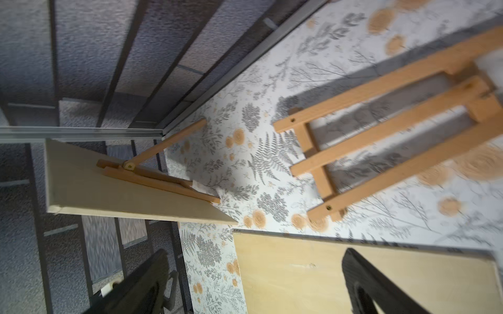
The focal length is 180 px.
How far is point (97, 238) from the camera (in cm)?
58.6
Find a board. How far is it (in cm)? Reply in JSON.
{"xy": [292, 277], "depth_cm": 36.6}
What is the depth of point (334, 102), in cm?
25.8
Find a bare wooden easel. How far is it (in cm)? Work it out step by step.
Pixel: (451, 61)
Edge pixels: (386, 75), (425, 169)
Span in the image = √((425 - 386)² + (169 - 75)²) = 102 px
Physical span ≈ 11.9 cm
Depth = focal length · physical span / span in the image = 180 · 11.9 / 102 = 21.0 cm
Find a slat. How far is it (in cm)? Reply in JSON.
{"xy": [444, 151], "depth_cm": 20.0}
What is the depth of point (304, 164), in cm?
28.0
